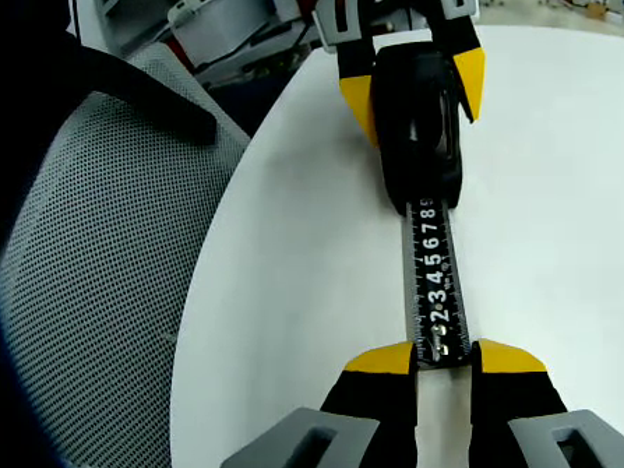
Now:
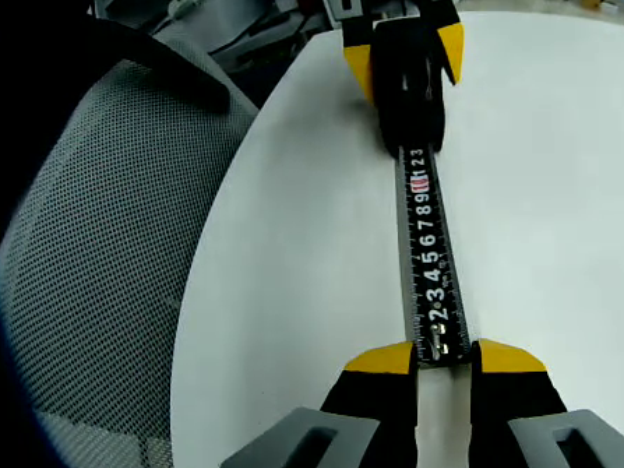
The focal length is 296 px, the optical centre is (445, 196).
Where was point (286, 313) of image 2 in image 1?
[285, 392]
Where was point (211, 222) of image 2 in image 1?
[199, 274]
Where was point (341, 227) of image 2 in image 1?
[340, 297]
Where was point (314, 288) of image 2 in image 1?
[314, 368]
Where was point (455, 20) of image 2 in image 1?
[475, 44]
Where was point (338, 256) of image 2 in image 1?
[338, 333]
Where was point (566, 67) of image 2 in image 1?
[586, 93]
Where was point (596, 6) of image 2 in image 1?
[601, 15]
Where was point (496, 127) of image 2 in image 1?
[515, 172]
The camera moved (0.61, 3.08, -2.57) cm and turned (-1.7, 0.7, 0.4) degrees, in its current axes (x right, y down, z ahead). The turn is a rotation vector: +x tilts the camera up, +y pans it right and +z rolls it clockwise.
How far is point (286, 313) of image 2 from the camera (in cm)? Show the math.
Match in image 1: (285, 392)
Lens distortion: too large to triangulate
Depth by eye ~ 13.4 cm
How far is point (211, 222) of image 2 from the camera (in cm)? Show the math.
Match in image 1: (199, 274)
Lens distortion: too large to triangulate
Depth by eye ~ 17.3 cm
